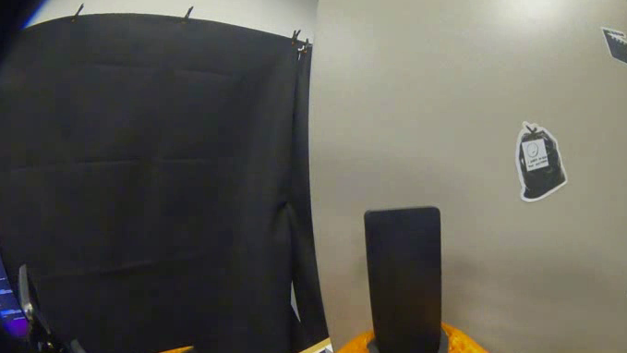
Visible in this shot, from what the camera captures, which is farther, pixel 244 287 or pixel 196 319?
pixel 244 287

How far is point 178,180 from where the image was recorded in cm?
119.7

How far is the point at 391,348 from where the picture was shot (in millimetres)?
97

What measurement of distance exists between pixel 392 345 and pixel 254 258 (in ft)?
3.931

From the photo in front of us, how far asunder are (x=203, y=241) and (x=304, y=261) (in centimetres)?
44.8

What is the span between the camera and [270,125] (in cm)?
130.6

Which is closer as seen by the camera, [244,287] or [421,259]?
[421,259]

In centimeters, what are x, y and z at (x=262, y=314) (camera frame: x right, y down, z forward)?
(-26.6, 65.9, 115.8)

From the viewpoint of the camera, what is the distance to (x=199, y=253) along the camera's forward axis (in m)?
1.137

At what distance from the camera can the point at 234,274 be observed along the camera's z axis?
1185mm

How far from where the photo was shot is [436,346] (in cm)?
9.3

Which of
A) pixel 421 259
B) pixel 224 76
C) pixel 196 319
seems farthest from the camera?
pixel 224 76

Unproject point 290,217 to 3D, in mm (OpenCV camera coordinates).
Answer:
(-95, 179, 1155)

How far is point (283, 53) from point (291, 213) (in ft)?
2.751

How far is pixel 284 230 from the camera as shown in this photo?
1157 mm

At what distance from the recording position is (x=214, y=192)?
1.289 metres

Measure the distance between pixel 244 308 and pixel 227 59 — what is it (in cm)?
118.0
